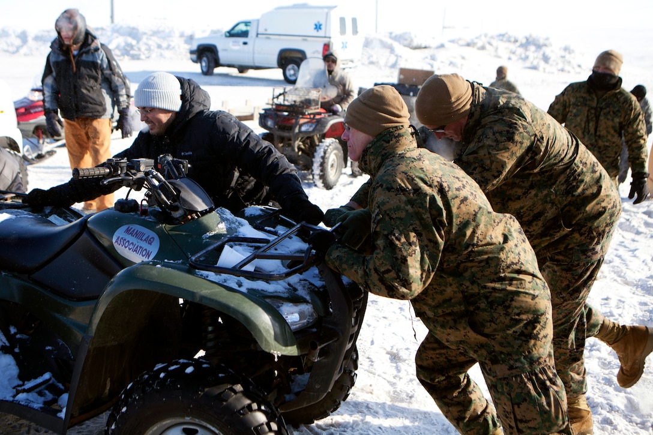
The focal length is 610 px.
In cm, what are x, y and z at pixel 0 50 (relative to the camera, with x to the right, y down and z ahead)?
(-1488, -762, 2769)

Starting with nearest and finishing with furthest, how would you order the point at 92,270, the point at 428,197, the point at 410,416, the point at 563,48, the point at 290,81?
the point at 428,197 < the point at 92,270 < the point at 410,416 < the point at 290,81 < the point at 563,48

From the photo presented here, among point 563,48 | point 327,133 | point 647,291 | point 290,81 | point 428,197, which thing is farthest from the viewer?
point 563,48

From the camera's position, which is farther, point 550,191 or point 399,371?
point 399,371

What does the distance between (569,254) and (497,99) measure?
0.88 m

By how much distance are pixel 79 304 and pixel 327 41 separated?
18.7 metres

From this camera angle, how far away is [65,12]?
6215 millimetres

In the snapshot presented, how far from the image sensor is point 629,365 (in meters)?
3.48

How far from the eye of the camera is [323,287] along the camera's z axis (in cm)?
243

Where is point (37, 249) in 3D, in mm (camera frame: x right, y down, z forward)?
(-1344, 148, 2818)

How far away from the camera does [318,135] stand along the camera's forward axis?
8453 millimetres

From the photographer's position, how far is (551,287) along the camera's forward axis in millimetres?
3119

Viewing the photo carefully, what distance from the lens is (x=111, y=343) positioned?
247 centimetres

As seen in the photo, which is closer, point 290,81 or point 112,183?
point 112,183

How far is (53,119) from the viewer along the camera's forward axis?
21.7 ft

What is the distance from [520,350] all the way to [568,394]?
42.4 inches

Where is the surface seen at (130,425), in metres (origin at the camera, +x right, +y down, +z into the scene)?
(-0.73, 0.77, 2.25)

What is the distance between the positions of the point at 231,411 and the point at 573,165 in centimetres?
204

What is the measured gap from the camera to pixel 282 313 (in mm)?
2205

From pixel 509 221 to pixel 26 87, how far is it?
51.2ft

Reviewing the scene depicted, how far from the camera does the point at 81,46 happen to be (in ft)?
21.2

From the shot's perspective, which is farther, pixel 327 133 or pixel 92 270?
pixel 327 133

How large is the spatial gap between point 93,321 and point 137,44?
2843 centimetres
